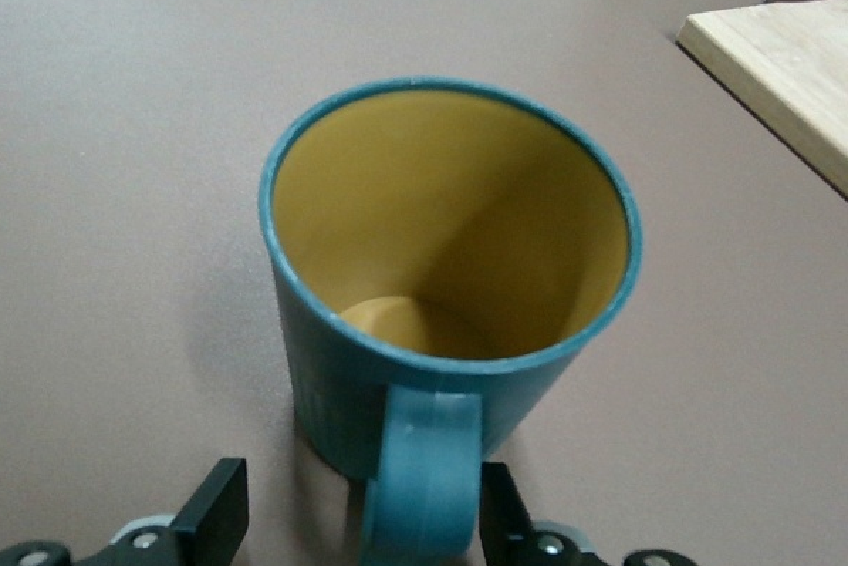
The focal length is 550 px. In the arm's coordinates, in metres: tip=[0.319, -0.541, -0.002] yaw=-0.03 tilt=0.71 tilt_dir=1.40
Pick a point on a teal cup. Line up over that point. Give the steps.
Teal cup: pixel (452, 232)
Spot straight below the gripper: (363, 503)
Offset right in the image ≈ 0.025 m
Offset up in the image ≈ 0.075 m
Image right, in the arm's axes = (cos(yaw), sin(yaw)) = (cos(-0.03), sin(-0.03)) = (1.000, -0.030)
Image up, in the arm's axes = (-sin(yaw), cos(yaw)) = (0.030, 1.000)
Move = offset right * image right + offset up * image up = 0.025 * (1.000, -0.030) + 0.075 * (0.030, 1.000) = (0.027, 0.074) m
New position = tip + move = (0.319, -0.541) + (0.027, 0.074) = (0.346, -0.467) m
Length of the move = sqrt(0.027^2 + 0.074^2) = 0.079 m
Lined up already (within 0.02 m)? 0.079 >= 0.02, so no
